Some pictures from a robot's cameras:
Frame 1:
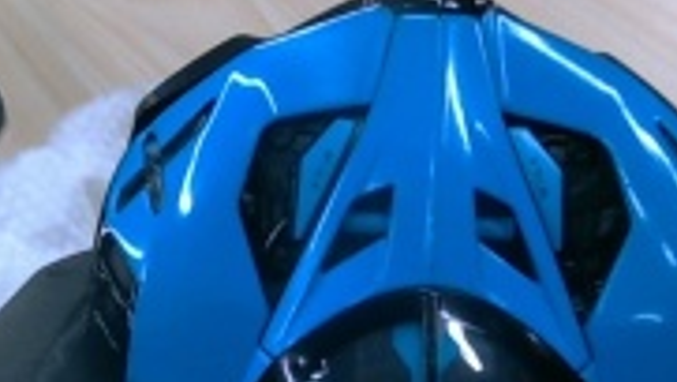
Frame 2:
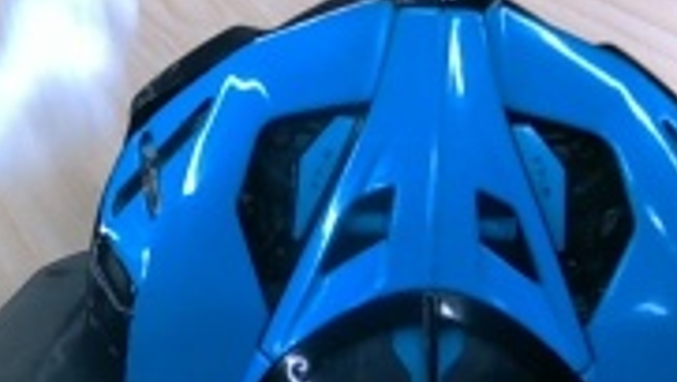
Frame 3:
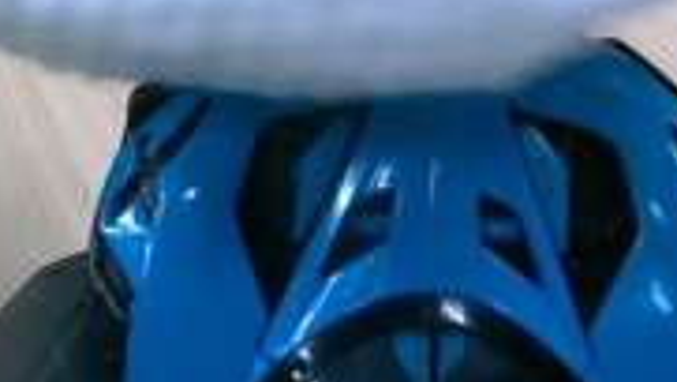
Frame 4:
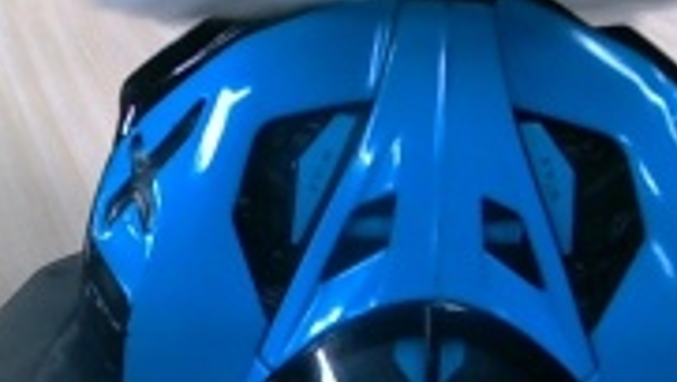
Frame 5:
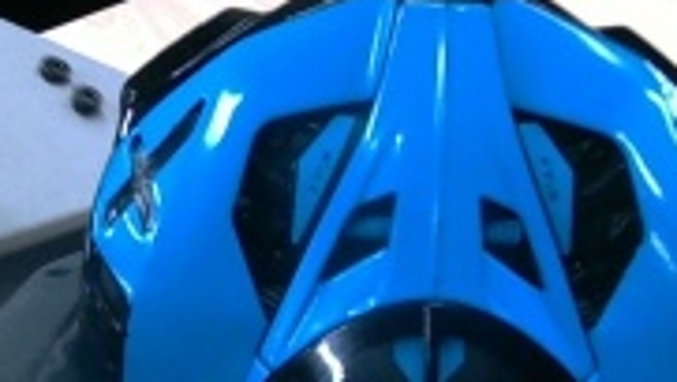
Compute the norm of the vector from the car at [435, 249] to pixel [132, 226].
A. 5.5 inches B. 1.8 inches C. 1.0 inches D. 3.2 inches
C
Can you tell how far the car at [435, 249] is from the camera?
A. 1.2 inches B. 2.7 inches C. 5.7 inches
B
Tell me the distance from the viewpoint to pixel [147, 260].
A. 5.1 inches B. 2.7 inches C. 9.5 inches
B
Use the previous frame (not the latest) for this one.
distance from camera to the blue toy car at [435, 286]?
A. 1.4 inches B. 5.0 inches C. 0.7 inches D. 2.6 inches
D
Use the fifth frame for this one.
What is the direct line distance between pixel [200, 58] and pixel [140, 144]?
0.4 inches
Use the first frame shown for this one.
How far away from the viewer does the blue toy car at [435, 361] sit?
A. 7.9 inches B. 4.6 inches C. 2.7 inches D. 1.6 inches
C
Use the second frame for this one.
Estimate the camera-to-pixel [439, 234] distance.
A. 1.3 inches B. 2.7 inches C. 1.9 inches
B
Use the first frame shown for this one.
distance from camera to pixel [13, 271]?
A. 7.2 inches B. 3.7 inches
A
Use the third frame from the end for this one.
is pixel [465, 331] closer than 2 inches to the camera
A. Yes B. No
B
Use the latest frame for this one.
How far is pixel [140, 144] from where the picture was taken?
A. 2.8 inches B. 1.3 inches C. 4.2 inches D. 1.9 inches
A
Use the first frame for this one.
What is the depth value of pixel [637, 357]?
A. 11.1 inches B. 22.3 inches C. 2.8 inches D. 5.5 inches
C
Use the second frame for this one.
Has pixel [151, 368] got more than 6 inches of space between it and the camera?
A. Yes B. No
B
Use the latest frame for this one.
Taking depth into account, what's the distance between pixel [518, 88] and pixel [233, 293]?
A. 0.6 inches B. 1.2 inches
B
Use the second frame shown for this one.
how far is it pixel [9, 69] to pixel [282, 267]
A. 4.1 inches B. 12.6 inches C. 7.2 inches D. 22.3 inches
A
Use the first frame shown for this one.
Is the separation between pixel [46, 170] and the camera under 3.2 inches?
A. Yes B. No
B
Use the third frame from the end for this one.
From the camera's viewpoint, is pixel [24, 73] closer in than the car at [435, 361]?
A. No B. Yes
A
